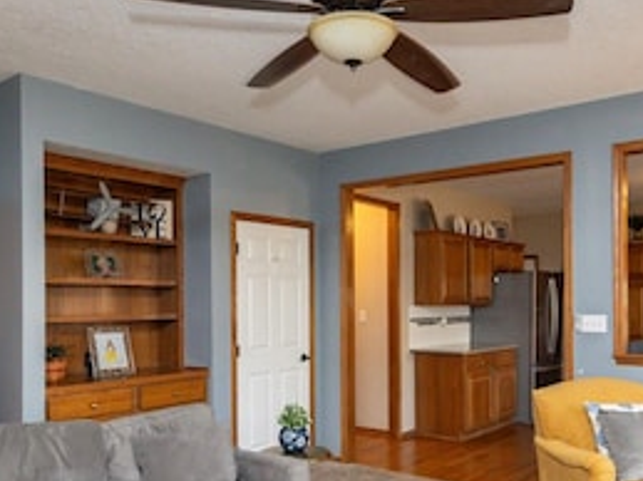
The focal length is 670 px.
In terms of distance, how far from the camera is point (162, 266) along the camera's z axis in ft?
18.2

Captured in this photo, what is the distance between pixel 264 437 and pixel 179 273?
149cm

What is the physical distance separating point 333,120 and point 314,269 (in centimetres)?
146

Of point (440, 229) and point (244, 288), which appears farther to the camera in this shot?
point (440, 229)

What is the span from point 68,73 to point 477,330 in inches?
200

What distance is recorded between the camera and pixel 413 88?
4174 mm

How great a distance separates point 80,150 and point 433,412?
13.2 feet

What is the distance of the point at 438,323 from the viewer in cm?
708

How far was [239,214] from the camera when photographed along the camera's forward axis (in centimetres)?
533

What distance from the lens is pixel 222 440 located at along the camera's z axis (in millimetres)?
3071

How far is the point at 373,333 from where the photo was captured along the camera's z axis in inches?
269

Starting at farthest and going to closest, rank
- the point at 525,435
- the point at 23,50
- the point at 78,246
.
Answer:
the point at 525,435, the point at 78,246, the point at 23,50

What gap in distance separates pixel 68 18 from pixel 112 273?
2232mm

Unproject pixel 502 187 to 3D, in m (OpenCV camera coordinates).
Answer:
(1.92, -0.52, 7.09)

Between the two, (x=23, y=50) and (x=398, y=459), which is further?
(x=398, y=459)

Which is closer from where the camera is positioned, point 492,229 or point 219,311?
point 219,311

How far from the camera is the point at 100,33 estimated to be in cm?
355

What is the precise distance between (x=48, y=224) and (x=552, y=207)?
19.4 ft

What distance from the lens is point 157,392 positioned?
15.8 feet

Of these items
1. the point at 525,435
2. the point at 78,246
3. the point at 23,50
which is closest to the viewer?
the point at 23,50

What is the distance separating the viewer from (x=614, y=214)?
419cm

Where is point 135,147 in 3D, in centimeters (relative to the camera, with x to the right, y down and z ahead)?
(-121, -57, 469)

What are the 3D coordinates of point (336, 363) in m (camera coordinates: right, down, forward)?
(0.14, 1.08, 5.72)
